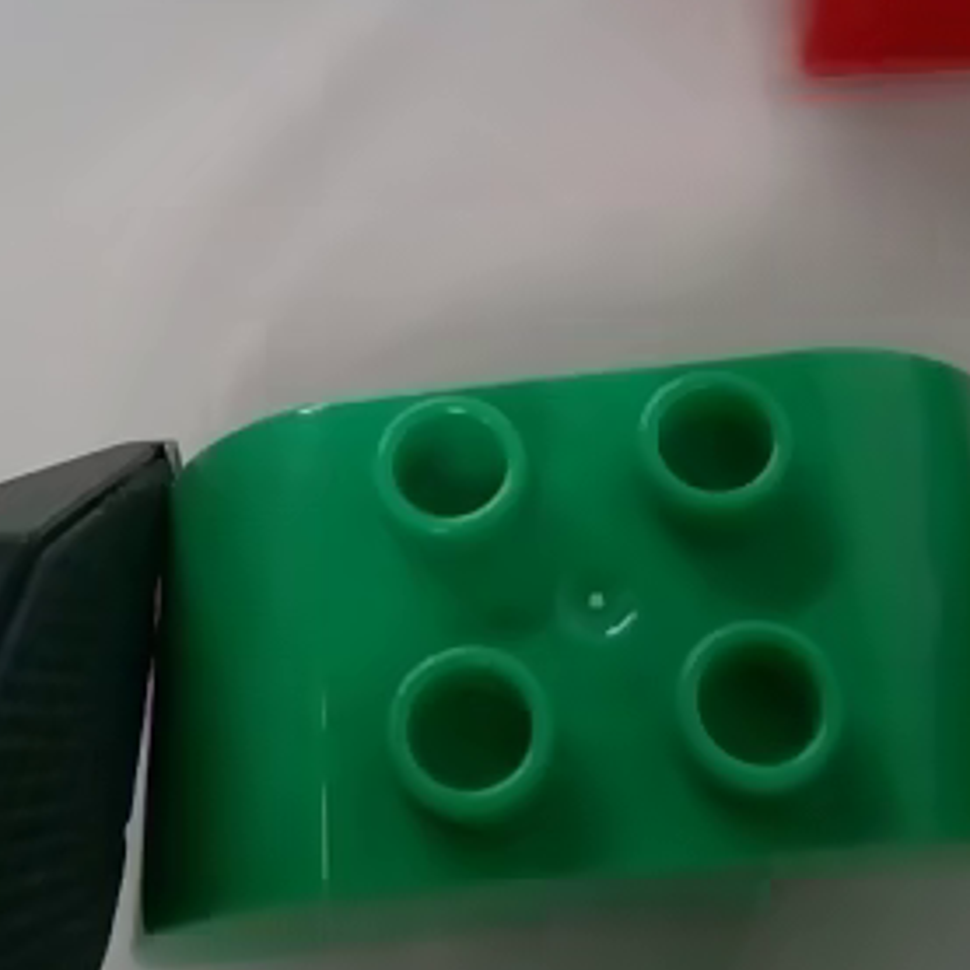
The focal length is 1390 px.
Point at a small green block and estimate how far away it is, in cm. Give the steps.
Location: (541, 639)
Edges: (538, 382), (611, 888)
Apparent span = √((611 - 538)² + (888 - 382)²) = 511 px
Physical span ≈ 2.9 cm
Depth = focal length · physical span / apparent span = 1390 · 2.9 / 511 = 7.9 cm
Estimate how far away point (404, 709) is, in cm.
7.6
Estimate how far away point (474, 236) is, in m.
0.126
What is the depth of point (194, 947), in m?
0.088
